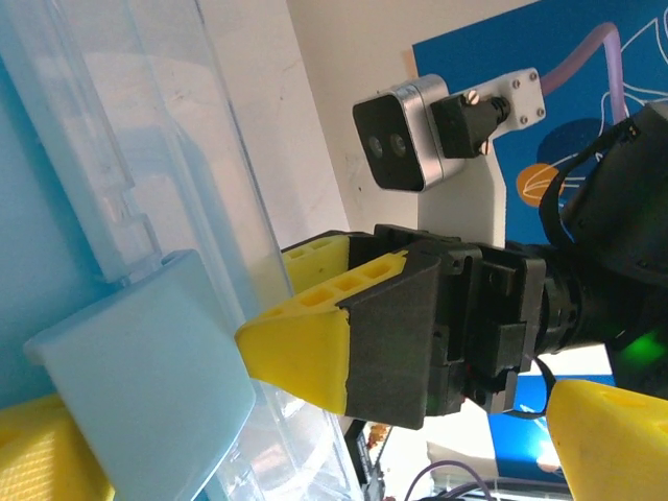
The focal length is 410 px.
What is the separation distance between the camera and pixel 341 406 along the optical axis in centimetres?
12.9

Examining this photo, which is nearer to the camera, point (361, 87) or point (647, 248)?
point (647, 248)

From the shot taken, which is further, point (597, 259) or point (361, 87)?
point (361, 87)

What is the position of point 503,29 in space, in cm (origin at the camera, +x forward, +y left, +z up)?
(52.6, -21.9, 28.5)

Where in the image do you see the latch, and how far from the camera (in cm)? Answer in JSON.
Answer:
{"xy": [146, 386], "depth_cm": 8.5}

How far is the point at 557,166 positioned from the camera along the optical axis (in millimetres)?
558

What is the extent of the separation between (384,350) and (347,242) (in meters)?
0.07

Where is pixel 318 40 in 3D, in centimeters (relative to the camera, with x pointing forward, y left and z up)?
(61.0, 2.4, 31.3)

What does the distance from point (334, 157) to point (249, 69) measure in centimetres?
25.4

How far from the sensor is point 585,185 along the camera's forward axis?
19.1cm

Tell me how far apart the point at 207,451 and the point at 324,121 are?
60.6cm

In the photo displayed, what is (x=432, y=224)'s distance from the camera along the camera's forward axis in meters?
0.20

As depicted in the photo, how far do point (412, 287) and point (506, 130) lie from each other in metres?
0.08

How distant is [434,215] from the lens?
0.642 feet

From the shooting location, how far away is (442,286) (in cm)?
15.1

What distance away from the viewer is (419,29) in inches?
22.02

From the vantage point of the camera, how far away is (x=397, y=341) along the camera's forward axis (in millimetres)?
133

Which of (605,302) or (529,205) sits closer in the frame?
(605,302)
